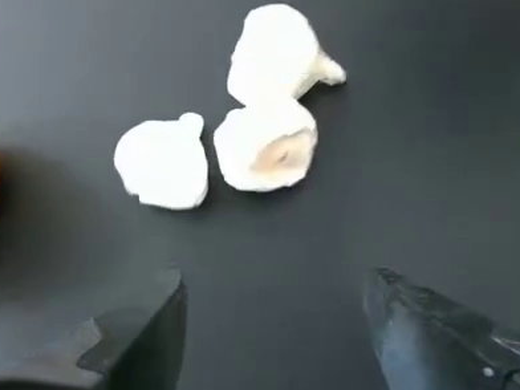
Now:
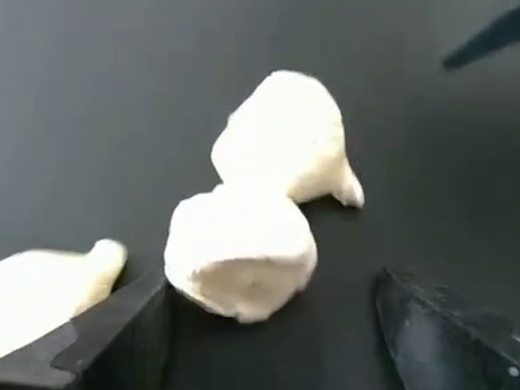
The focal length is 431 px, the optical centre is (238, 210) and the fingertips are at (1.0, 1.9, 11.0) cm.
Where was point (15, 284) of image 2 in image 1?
[145, 143]
